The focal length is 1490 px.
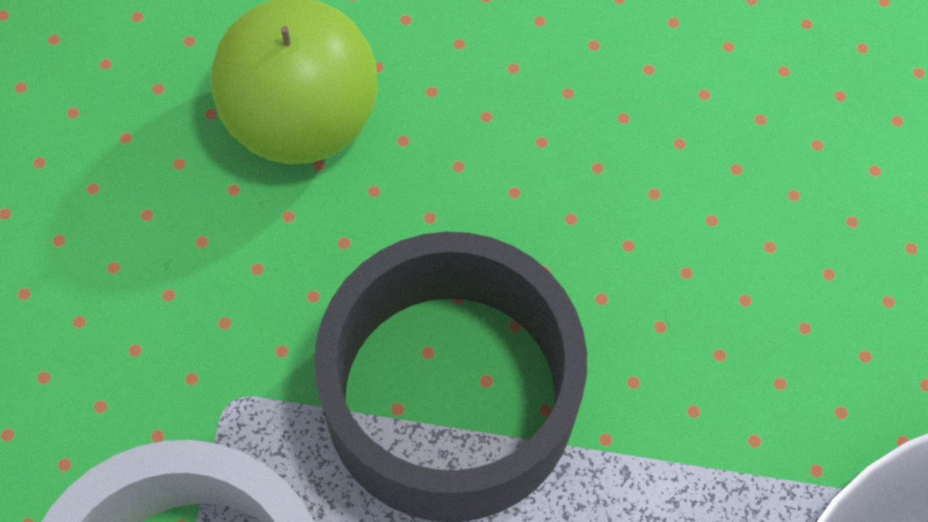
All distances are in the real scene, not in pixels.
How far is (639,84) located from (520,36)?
5.1 centimetres

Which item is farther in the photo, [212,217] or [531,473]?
[212,217]

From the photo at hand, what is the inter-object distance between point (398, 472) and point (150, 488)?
84 mm

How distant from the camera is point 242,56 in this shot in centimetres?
53.2

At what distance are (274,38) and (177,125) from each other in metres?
0.072

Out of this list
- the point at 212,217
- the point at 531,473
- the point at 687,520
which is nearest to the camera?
the point at 531,473

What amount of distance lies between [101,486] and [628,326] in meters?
0.198

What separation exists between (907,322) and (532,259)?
150 millimetres

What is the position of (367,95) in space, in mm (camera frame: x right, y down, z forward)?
(-35, -60, 545)

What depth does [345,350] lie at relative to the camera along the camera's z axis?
0.521 meters

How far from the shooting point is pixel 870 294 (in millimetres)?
559

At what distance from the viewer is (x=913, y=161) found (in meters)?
0.579

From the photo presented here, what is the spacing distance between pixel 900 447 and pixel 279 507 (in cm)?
21.4

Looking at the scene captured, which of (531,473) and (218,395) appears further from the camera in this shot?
(218,395)

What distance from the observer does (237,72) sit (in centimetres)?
53.2

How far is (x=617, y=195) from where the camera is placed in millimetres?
573

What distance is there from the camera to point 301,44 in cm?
53.0

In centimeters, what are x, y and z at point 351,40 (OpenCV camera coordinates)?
(-4.1, -8.0, 54.1)

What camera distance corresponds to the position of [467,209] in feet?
1.869

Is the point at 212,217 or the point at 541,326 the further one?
the point at 212,217

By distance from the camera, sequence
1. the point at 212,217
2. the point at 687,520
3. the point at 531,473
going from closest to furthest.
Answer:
the point at 531,473, the point at 687,520, the point at 212,217

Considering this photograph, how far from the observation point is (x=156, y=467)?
19.02 inches

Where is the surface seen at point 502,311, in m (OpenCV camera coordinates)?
(0.014, 0.019, 0.554)
